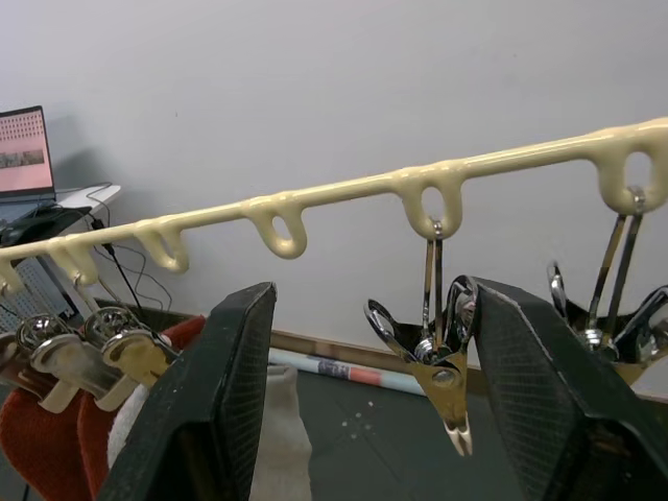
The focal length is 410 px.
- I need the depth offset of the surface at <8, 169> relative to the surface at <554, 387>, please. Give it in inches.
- It's 38.4 inches deeper.
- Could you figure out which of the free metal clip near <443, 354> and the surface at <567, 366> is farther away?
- The free metal clip near <443, 354> is the farther one.
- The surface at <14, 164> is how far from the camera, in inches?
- The depth is 40.7 inches.
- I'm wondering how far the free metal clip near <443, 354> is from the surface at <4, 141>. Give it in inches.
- roughly 51.3 inches
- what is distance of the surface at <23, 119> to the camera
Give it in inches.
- Estimated at 39.9 inches.
